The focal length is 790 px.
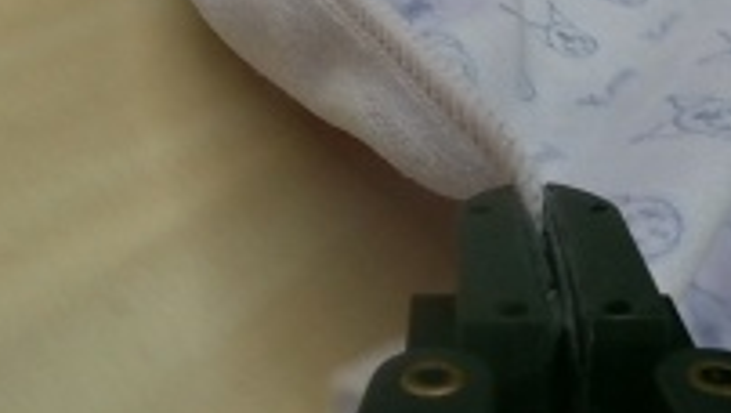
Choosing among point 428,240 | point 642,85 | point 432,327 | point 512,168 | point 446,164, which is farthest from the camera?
point 642,85

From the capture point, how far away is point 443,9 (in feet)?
0.685

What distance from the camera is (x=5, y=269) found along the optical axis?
15.3 cm

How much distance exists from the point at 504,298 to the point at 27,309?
0.102 meters

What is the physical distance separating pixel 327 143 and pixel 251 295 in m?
0.047

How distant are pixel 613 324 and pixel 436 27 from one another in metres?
0.141

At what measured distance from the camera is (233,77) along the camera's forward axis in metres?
0.197

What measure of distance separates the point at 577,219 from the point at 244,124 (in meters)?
0.109

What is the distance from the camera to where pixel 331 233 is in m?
0.181

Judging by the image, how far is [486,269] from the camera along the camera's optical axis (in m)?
0.088

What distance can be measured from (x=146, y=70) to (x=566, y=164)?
10.3 cm

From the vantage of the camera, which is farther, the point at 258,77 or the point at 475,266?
the point at 258,77

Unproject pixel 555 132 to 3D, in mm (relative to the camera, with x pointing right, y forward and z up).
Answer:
(50, 201, 19)

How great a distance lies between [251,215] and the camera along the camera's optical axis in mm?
177

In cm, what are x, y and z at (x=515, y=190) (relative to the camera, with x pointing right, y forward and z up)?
(2.3, 11.9, 0.3)

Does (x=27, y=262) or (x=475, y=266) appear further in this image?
(x=27, y=262)

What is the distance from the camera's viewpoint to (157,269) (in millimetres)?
162

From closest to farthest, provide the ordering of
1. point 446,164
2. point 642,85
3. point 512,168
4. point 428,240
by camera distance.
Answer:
point 512,168 < point 446,164 < point 428,240 < point 642,85

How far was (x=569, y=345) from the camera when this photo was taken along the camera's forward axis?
8.1 centimetres

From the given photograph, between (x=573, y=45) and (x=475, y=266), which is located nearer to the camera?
(x=475, y=266)

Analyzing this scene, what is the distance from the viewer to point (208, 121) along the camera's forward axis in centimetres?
18.7

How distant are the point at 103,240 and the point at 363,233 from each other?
0.056 m

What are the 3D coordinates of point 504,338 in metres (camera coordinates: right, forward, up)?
(0.014, 0.078, -0.013)
